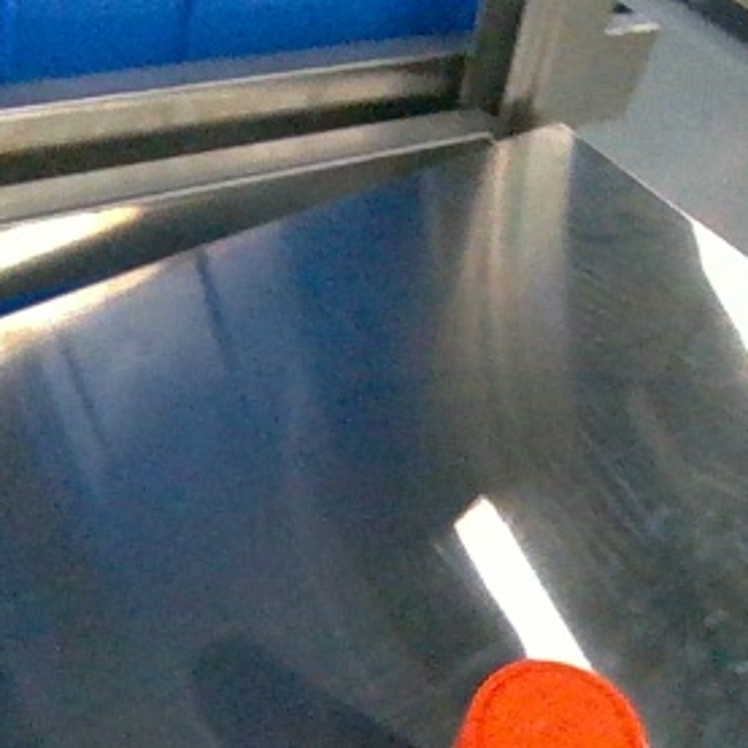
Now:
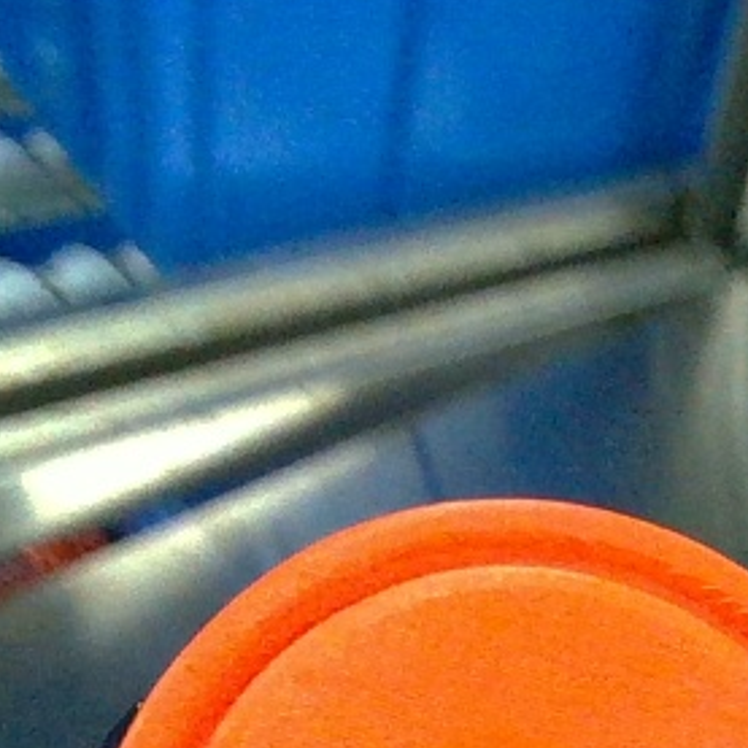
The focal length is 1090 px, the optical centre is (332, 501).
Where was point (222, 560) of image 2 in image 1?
[8, 367]
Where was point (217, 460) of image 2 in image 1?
[8, 275]
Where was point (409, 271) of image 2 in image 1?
[198, 108]
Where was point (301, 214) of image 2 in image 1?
[94, 46]
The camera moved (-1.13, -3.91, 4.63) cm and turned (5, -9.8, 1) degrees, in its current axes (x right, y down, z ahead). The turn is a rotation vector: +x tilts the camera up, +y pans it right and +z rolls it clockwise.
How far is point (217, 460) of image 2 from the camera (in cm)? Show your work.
In image 1: (8, 275)
Lens distortion: small
With the camera's turn undone = (8, 275) rotated by (-5, 9.8, -1) degrees = (203, 383)
Parallax in y = 383 - 460 = -77 px
Pixels from centre = 383 - 501 = -118 px
Depth = (focal length * move down - pixels from centre * move ahead) / parallax = (1090 * (-3.91) - (-118) * 4.63) / (-77) = (-4261.9 - (-546.34)) / (-77) = -3715.56 / (-77) = 48.3 cm
